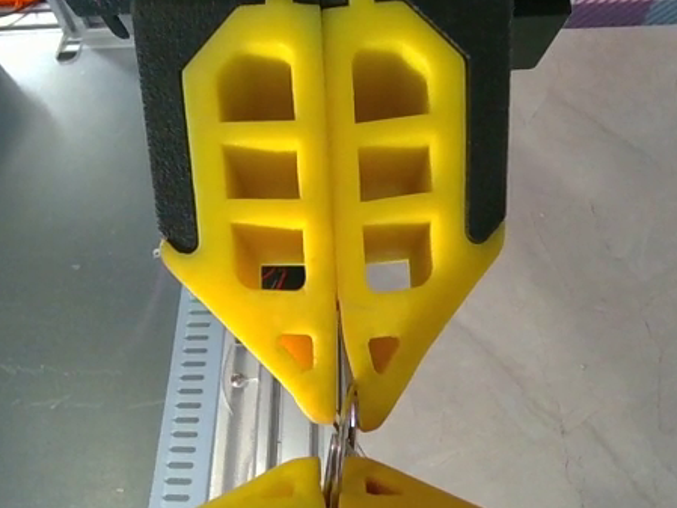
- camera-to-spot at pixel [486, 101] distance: 8 cm
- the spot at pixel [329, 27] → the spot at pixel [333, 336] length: 4 cm
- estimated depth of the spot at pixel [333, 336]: 9 cm
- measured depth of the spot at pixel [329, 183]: 8 cm
